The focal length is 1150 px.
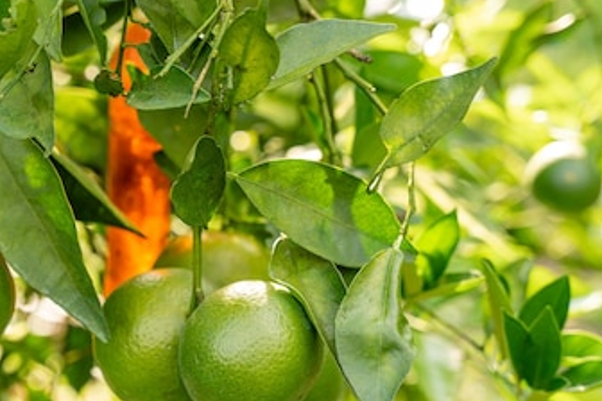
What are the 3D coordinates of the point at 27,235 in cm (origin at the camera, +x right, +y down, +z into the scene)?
(-13, 2, 53)

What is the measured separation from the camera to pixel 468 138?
840mm

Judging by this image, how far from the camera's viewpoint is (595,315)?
8.65 ft

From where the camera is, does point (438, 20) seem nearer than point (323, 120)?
No

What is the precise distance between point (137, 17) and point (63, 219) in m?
0.24

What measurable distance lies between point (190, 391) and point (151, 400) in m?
0.04

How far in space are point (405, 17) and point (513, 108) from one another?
23 centimetres

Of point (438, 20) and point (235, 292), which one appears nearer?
point (235, 292)

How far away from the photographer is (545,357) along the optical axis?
0.65 m

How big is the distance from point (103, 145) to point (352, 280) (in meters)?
0.25

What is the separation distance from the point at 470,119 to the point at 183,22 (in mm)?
629

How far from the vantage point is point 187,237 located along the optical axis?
682 mm

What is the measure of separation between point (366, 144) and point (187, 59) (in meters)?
0.22

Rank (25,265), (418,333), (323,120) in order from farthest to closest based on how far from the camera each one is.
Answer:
(418,333), (323,120), (25,265)

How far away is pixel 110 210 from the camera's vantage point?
1.94ft

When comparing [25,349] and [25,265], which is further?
[25,349]

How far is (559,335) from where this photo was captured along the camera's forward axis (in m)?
0.65

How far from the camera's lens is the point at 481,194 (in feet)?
3.35

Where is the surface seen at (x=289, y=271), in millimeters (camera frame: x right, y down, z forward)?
(-5, 33, 539)

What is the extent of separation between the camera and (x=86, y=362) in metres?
0.88

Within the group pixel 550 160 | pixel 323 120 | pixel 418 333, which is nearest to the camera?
pixel 323 120

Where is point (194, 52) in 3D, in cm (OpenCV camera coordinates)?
(-5, -7, 54)

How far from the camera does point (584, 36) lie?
399 centimetres
